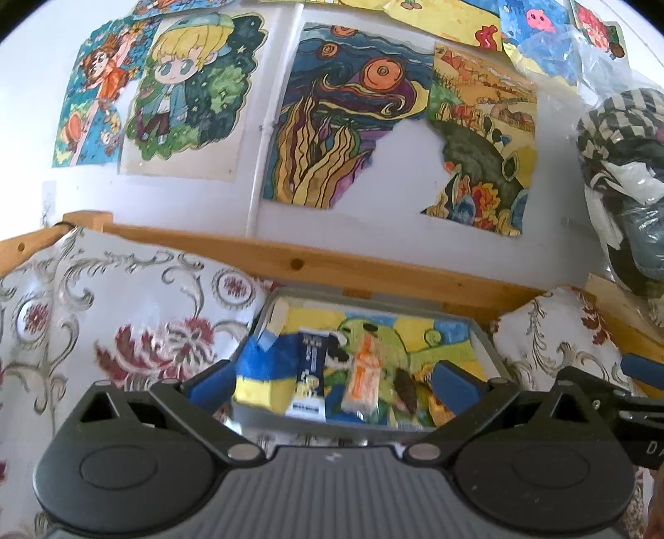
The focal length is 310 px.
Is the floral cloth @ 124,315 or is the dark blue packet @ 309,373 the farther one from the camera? dark blue packet
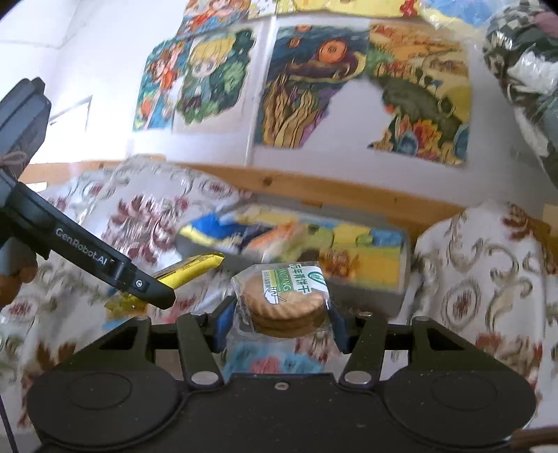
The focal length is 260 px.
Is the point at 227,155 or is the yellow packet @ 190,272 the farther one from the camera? point at 227,155
